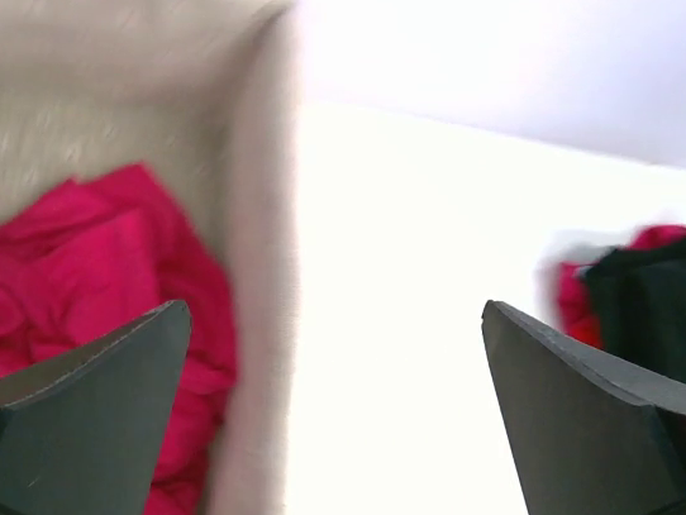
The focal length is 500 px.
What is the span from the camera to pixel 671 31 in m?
0.365

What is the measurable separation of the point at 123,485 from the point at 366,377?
1.176 ft

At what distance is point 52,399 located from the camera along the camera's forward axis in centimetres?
7.9

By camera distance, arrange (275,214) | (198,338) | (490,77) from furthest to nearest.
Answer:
1. (490,77)
2. (198,338)
3. (275,214)

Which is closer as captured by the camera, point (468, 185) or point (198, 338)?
point (198, 338)

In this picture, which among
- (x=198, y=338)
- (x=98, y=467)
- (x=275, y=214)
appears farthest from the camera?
(x=198, y=338)

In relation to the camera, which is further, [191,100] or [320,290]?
[320,290]

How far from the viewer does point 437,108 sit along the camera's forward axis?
0.484 m

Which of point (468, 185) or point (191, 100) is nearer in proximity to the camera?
point (191, 100)

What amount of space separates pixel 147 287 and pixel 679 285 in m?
0.493

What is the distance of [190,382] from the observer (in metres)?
0.348

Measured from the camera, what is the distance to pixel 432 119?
20.03 inches

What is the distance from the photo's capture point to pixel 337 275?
45.9 centimetres

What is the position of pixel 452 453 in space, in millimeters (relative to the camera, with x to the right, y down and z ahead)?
(103, 185, 469)

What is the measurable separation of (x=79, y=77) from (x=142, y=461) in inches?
12.58

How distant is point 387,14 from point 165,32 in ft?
0.498

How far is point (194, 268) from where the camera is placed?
0.387 m

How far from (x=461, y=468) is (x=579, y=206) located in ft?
1.065

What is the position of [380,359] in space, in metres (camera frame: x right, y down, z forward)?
(0.034, 0.094, 0.460)

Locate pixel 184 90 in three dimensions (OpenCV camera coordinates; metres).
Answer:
(-0.120, -0.126, 0.370)

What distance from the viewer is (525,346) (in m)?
0.115

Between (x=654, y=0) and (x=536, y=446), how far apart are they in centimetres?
35.2

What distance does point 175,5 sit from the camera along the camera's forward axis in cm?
28.1
